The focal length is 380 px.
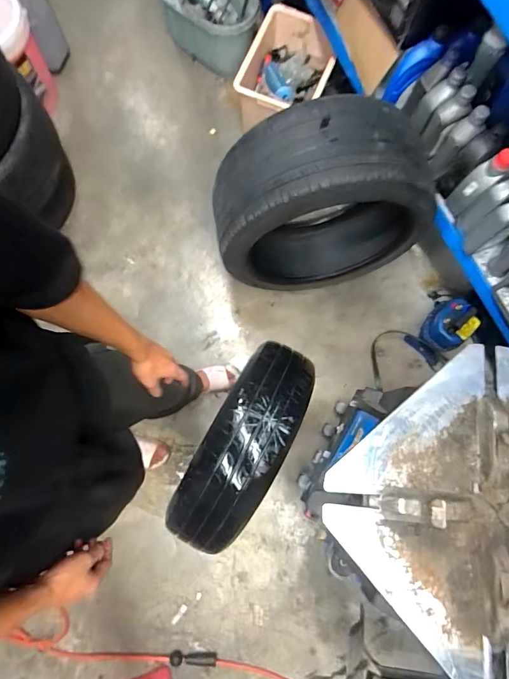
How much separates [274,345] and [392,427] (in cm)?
41.4

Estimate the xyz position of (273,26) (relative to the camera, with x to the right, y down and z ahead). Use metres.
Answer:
(0.076, -1.211, 1.559)

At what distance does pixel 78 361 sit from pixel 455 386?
2.268 feet

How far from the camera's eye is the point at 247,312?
1.535 m

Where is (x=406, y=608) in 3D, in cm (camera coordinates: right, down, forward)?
(26.6, 47.4, 63.1)

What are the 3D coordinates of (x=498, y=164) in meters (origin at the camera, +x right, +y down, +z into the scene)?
(0.665, -0.466, 1.057)

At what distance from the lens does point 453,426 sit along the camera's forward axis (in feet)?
2.347

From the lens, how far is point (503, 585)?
0.618 m

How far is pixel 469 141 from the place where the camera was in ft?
3.668

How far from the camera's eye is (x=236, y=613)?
4.123ft

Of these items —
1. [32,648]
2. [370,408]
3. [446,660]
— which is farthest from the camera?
[32,648]

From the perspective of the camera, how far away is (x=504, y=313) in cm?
113.4

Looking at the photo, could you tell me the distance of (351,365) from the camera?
1.526 metres

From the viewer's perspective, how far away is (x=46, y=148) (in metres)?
1.258

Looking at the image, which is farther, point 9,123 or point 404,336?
point 404,336

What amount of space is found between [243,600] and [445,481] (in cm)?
96.0

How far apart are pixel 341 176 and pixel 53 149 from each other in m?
0.974

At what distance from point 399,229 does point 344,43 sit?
79.0 centimetres

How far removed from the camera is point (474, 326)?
1.342m

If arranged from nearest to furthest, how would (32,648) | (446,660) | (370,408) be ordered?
(446,660) → (370,408) → (32,648)

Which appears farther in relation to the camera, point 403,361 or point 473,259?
point 403,361

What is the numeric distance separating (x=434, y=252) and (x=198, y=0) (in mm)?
1569

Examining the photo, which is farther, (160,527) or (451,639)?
(160,527)
